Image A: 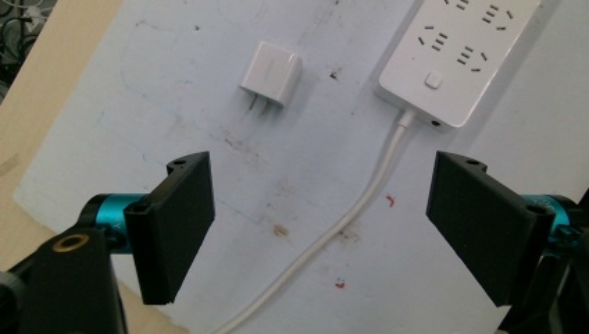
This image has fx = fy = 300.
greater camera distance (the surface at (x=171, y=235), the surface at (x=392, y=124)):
the surface at (x=392, y=124)
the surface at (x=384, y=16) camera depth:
12 inches
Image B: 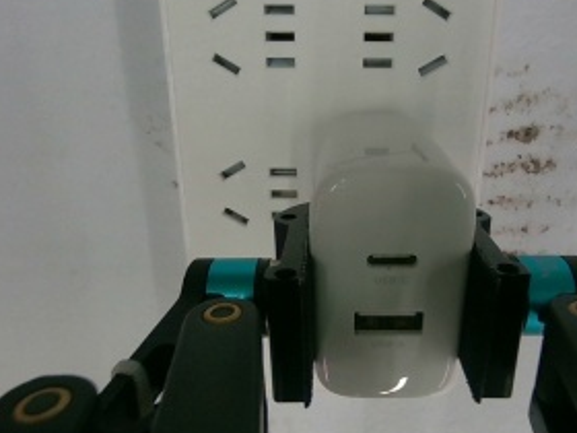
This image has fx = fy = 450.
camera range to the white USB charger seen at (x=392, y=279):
3 inches
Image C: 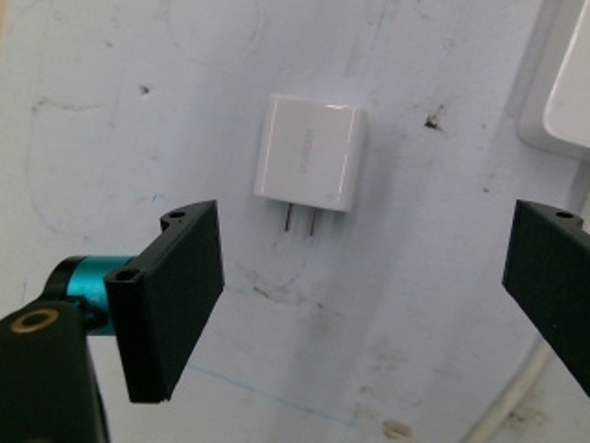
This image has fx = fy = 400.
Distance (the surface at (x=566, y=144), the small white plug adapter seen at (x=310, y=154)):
4 inches
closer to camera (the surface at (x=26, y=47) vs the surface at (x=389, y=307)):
the surface at (x=389, y=307)
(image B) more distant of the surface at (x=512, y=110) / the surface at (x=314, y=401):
the surface at (x=314, y=401)
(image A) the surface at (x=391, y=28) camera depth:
12 inches
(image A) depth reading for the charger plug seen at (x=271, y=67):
11 inches
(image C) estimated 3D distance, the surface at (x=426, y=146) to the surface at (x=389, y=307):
3 inches
